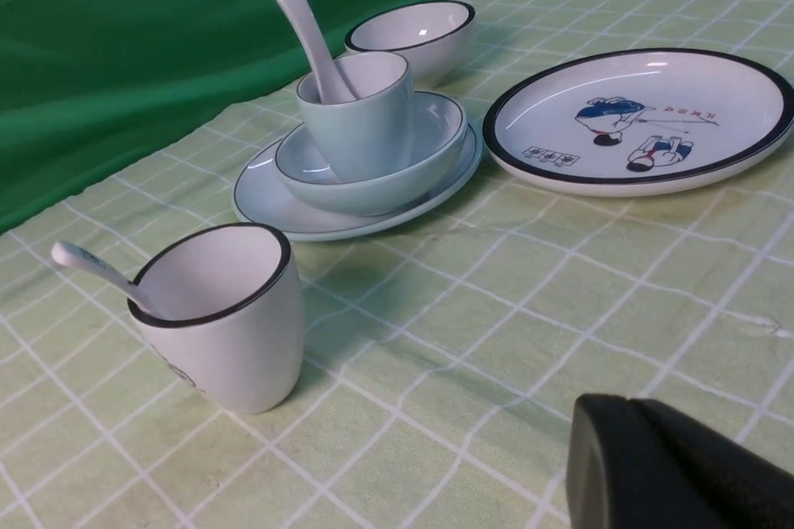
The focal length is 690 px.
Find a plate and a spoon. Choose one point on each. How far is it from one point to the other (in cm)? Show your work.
Plate: at (643, 122), depth ≈ 47.4 cm
Spoon: at (70, 254), depth ≈ 27.8 cm
Difference across the image ≈ 32.1 cm
Depth difference = 47.4 - 27.8 = 19.6 cm
Distance = √(difference across the image² + depth difference²) = √(32.1² + 19.6²) = 37.6 cm
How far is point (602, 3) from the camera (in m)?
0.69
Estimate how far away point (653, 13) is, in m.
0.64
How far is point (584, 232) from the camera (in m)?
0.40
